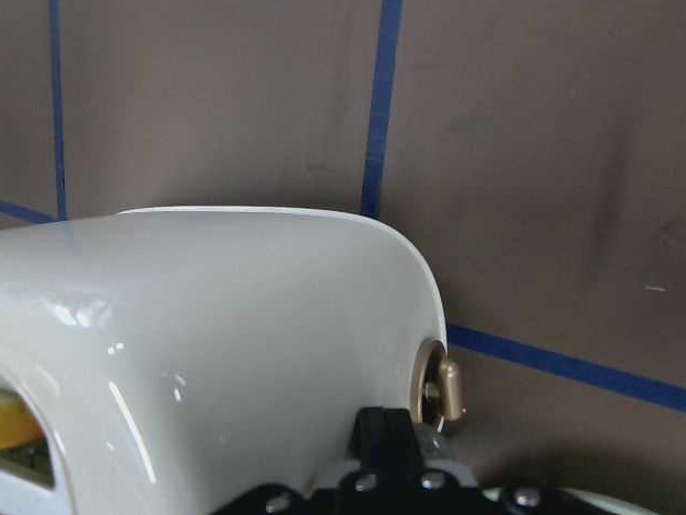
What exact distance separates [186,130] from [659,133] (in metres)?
0.239

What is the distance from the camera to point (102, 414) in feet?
0.374

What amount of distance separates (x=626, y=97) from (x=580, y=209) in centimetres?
4.5

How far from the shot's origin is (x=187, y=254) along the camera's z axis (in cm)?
15.5

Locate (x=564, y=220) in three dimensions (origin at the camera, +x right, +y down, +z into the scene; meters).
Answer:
(0.091, -0.015, 0.207)

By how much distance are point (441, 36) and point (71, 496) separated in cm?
20.9

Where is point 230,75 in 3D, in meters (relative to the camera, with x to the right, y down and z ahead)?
(-0.061, -0.099, 0.274)

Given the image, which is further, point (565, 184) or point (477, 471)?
point (477, 471)

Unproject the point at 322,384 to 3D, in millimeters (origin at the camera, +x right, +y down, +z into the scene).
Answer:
(-6, 37, 147)

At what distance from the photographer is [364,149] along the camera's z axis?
0.802 ft

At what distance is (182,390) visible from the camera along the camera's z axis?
0.118m

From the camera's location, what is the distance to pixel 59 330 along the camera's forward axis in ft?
0.390

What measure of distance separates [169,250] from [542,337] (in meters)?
0.159

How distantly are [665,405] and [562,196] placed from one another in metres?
0.094

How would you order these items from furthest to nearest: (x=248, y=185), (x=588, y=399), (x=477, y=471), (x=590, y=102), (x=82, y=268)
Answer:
(x=248, y=185) > (x=477, y=471) > (x=588, y=399) > (x=590, y=102) > (x=82, y=268)

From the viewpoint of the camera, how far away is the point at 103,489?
11.5 cm

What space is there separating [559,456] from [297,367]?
153 millimetres

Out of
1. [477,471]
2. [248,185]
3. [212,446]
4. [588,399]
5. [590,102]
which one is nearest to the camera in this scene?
[212,446]

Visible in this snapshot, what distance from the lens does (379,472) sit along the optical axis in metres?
0.116

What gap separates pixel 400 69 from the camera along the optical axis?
0.748ft

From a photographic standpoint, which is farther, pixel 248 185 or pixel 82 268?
pixel 248 185

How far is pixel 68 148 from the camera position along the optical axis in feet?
1.161

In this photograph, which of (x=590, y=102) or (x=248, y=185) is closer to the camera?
(x=590, y=102)
